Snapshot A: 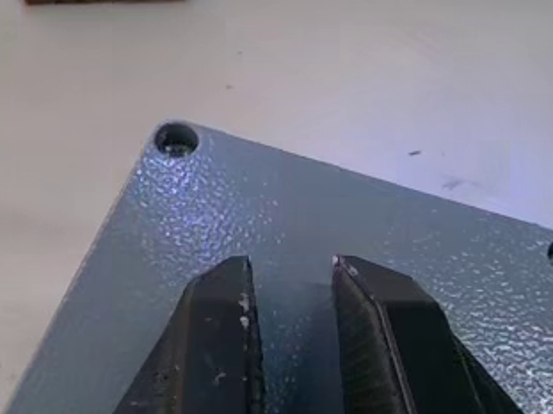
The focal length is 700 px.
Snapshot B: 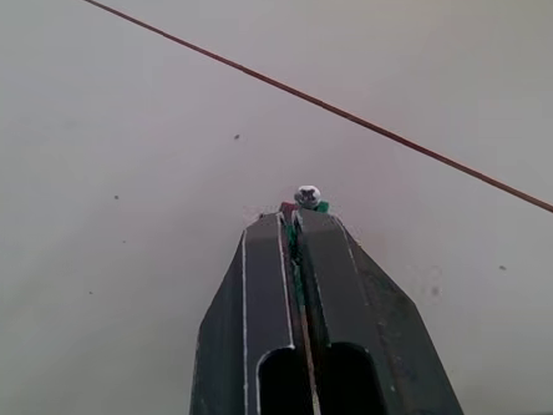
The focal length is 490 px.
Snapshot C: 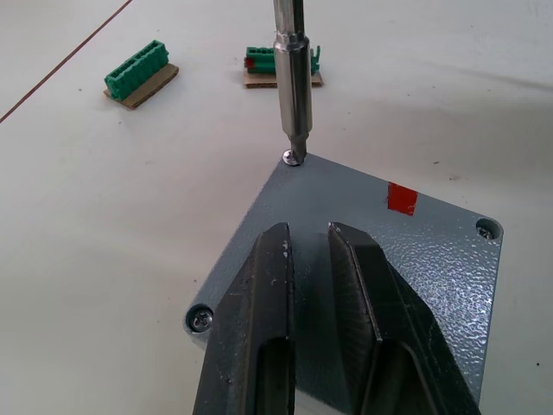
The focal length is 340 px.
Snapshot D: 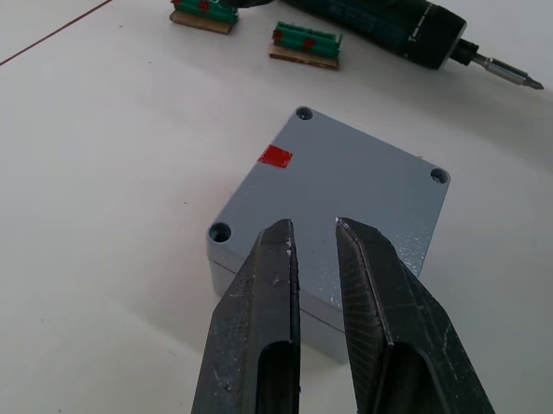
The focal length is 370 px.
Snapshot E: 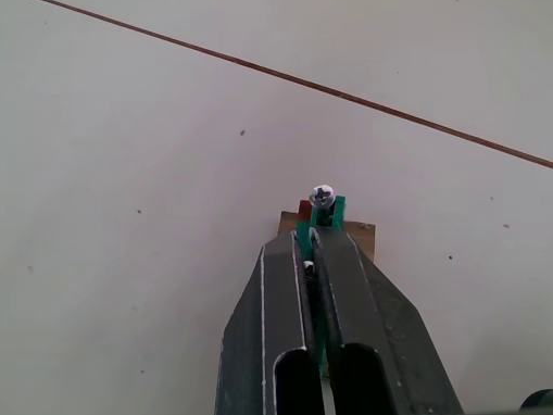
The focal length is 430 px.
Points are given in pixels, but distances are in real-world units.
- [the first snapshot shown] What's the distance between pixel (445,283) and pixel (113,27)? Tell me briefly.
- The straight-line distance between pixel (445,283) and pixel (113,27) is 0.15 m.
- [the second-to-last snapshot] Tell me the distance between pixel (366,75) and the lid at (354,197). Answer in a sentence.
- The lid at (354,197) lies at a distance from pixel (366,75) of about 0.16 m.
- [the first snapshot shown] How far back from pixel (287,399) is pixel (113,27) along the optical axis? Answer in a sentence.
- The additional distance from the camera to pixel (113,27), beyond pixel (287,399), is 0.12 m.
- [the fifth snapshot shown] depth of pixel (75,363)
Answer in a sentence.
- Relative to the camera, pixel (75,363) sits at a depth of 0.10 m.
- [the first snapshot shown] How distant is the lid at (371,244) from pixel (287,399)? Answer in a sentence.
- As the crow flies, pixel (287,399) to the lid at (371,244) is 0.03 m.
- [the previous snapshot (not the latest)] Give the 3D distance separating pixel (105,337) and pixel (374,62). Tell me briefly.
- The Euclidean distance from pixel (105,337) to pixel (374,62) measures 0.25 m.
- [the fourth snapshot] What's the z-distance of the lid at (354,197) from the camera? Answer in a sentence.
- Along the camera's viewing axis, the lid at (354,197) is 0.14 m out.
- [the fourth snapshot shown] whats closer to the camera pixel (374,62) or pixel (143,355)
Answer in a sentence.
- Measured from the camera, the closer of pixel (374,62) and pixel (143,355) is pixel (143,355).
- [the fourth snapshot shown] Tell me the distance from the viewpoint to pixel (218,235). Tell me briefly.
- The distance from the camera to pixel (218,235) is 0.13 m.
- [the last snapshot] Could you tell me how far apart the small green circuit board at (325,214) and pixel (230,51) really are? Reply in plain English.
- Straight-line distance, the small green circuit board at (325,214) to pixel (230,51): 0.08 m.
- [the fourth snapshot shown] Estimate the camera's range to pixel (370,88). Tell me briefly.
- The z-distance from the camera to pixel (370,88) is 0.25 m.
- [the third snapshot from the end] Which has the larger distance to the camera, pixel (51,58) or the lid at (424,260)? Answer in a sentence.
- Between pixel (51,58) and the lid at (424,260), the one lying at greater depth is pixel (51,58).
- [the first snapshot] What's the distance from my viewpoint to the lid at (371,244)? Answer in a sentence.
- The z-distance from the camera to the lid at (371,244) is 0.11 m.
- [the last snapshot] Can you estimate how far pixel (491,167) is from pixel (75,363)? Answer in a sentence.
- A string stretched from pixel (75,363) to pixel (491,167) would measure 0.13 m.
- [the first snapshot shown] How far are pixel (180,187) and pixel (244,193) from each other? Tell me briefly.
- Pixel (180,187) and pixel (244,193) sit about 0.01 m from each other.
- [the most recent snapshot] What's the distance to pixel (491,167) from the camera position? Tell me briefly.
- Pixel (491,167) lies at roughly 0.14 m from the camera.
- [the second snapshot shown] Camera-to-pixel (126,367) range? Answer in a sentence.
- Relative to the camera, pixel (126,367) sits at a depth of 0.10 m.
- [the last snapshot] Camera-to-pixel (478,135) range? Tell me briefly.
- Along the camera's viewing axis, pixel (478,135) is 0.14 m out.
